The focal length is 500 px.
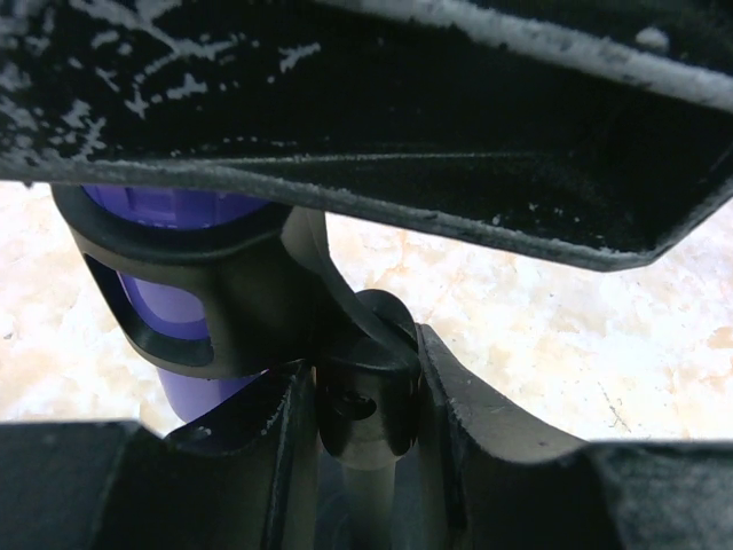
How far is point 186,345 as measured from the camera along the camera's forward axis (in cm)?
9.9

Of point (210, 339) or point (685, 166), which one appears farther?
point (210, 339)

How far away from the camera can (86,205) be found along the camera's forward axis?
7.8 cm

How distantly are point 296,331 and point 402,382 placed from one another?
0.026 meters

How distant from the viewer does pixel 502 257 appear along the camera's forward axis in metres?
0.346

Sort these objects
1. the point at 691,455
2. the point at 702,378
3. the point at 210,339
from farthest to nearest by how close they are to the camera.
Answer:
the point at 702,378, the point at 210,339, the point at 691,455

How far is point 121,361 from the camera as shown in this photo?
0.874 ft

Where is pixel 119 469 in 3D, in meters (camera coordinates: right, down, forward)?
(-0.016, 0.013, 0.032)

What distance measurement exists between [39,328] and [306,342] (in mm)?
231

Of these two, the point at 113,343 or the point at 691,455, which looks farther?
the point at 113,343

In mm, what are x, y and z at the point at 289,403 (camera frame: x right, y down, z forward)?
(-14, 24, 91)

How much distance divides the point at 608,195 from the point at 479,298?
267 millimetres

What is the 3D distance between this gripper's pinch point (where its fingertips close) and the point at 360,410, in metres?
0.038

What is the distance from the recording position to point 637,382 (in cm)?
30.4

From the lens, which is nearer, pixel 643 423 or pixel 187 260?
pixel 187 260

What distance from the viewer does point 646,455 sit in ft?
0.108

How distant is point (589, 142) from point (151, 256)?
6.3cm

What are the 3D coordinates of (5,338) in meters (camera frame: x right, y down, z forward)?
(-0.194, 0.034, 0.264)

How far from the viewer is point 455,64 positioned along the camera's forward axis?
0.049 m

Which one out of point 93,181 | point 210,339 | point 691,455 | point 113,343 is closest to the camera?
point 691,455

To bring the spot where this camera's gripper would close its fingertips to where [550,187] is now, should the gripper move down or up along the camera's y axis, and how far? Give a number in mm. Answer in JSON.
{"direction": "up", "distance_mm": 30}

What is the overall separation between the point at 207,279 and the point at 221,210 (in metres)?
0.011

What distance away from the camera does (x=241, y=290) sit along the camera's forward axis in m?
0.084

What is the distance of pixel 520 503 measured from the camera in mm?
49

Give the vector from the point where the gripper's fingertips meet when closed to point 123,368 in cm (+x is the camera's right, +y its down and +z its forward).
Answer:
(-13.1, 3.1, 11.5)

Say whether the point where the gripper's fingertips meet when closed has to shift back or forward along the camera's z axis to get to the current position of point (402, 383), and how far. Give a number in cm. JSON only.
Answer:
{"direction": "back", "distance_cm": 4.1}

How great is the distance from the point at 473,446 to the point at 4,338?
0.943 ft
